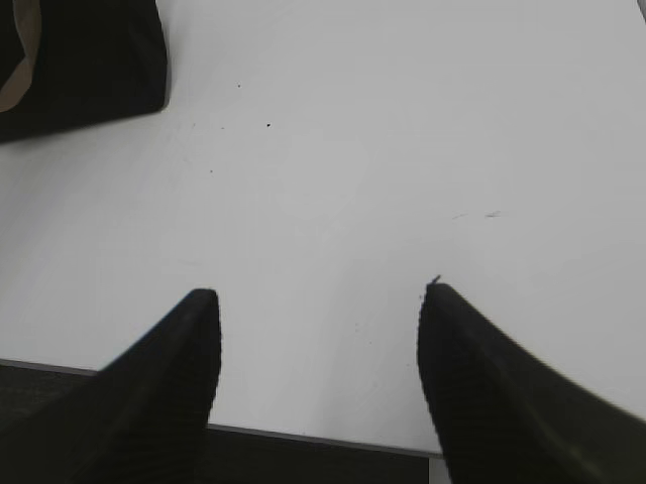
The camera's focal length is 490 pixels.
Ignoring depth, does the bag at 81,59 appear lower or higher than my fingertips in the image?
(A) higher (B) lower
A
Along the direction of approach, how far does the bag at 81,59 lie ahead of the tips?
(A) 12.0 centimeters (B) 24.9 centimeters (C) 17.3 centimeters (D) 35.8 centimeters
D
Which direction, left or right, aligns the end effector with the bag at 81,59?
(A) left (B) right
A
